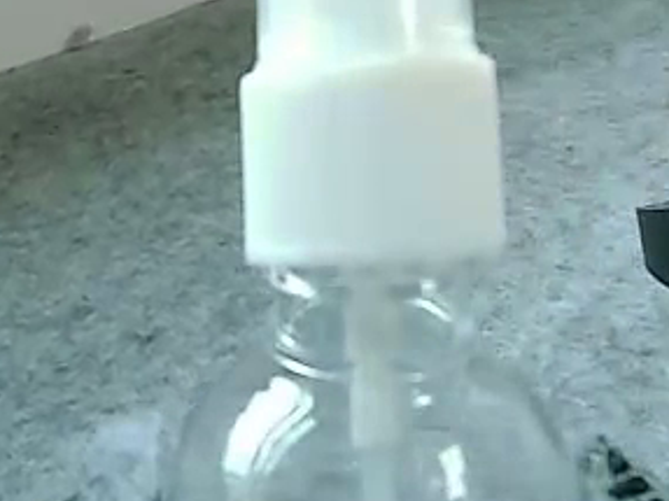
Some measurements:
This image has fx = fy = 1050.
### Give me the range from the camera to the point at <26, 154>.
40 cm.

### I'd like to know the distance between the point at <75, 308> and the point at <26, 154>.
10 cm.

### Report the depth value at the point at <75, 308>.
33 cm.

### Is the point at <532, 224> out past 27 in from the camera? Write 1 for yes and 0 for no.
0

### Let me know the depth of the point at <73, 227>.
36 cm.

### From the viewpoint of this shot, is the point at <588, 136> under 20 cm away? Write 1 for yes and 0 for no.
0

